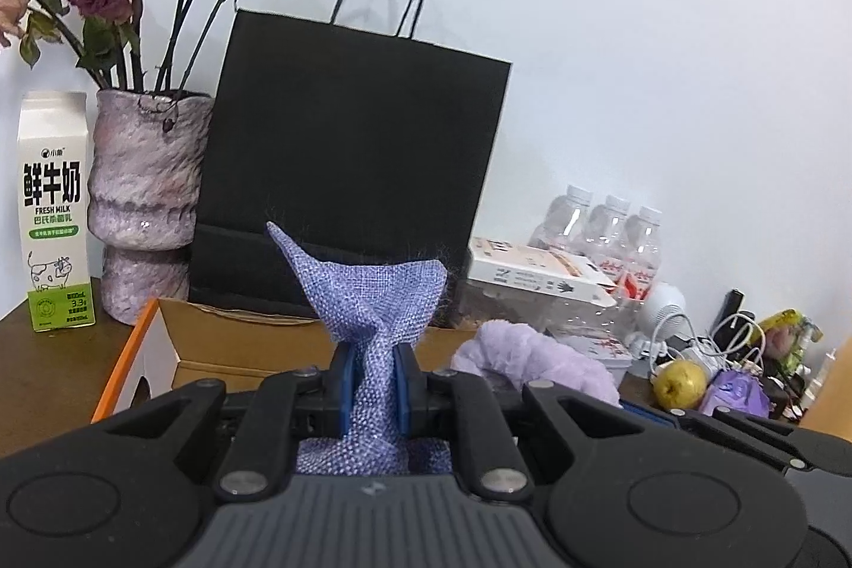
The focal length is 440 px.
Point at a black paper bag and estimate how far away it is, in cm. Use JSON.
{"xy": [354, 157], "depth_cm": 38.0}
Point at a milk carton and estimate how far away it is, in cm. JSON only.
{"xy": [55, 211], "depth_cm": 33.2}
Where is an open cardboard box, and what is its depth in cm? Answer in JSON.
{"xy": [235, 341], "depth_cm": 37.9}
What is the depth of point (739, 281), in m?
0.58
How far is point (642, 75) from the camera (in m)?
0.47
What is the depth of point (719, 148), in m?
0.51
